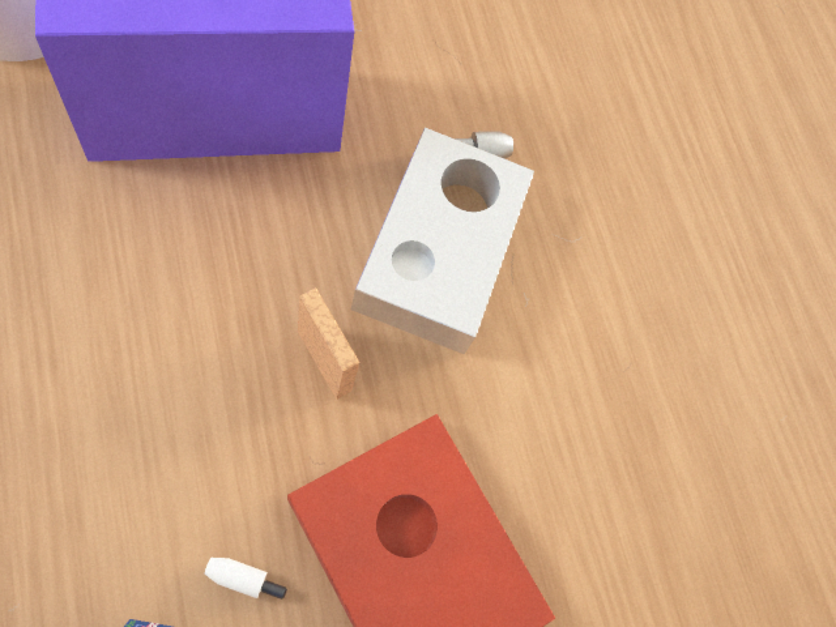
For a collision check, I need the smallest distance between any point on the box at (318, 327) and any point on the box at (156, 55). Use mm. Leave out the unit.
99
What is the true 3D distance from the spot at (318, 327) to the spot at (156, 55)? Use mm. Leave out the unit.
137
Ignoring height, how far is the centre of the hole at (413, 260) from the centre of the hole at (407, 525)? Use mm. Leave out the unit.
126
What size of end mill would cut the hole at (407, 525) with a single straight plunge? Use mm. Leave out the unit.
28
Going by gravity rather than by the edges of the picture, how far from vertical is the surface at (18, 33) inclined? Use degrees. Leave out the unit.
6
